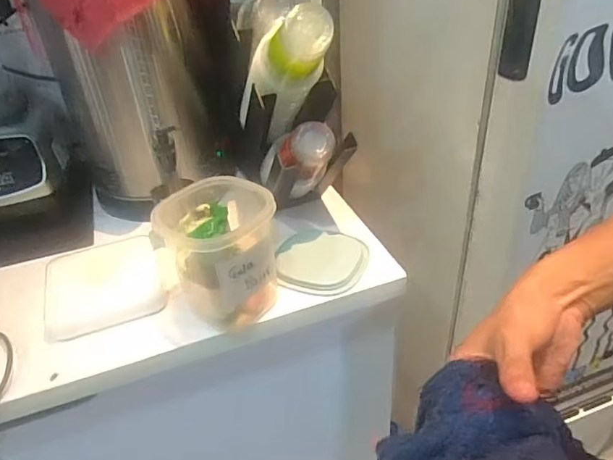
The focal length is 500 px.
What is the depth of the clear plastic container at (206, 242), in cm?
65.5
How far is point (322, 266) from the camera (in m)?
0.742
